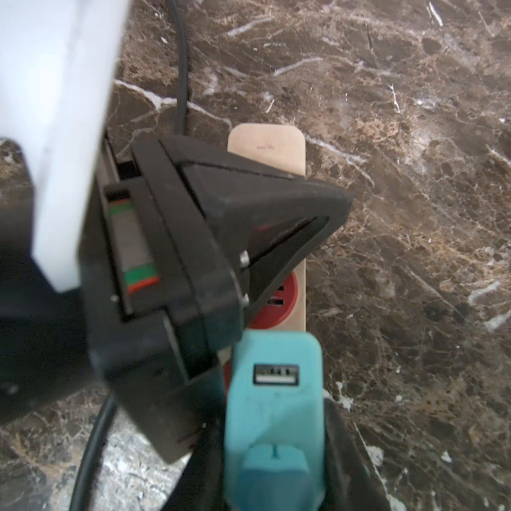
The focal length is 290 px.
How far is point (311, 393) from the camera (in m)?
0.074
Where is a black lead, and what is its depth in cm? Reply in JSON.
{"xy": [179, 66], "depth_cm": 21.8}
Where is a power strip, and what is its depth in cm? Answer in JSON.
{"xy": [265, 146], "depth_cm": 16.4}
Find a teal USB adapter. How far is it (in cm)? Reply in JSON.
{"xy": [274, 389], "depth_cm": 7.4}
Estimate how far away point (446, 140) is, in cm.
20.3
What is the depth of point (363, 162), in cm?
19.7
